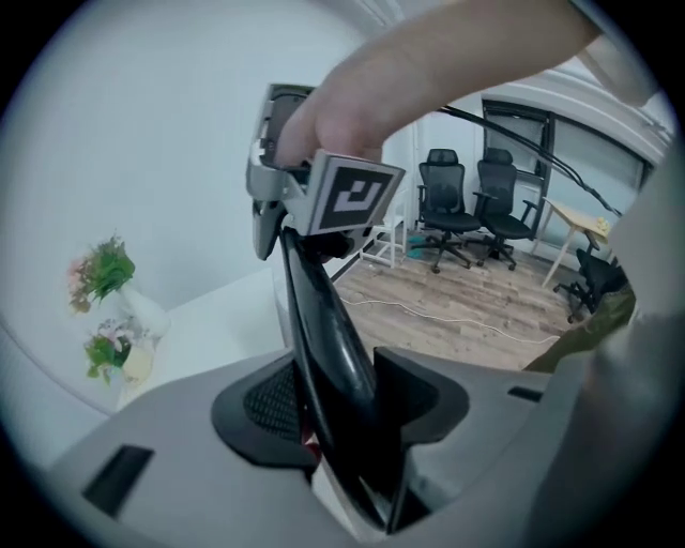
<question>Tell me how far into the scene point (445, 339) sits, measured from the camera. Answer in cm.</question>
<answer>93.2 cm</answer>
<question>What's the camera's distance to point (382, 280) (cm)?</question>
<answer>147.6 cm</answer>
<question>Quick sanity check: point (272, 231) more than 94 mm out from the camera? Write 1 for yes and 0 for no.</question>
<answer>1</answer>
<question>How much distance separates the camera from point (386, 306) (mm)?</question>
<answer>1241 mm</answer>
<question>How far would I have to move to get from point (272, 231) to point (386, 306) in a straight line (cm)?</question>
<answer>120.5 cm</answer>
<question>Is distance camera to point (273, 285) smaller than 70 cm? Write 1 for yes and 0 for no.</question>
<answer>1</answer>
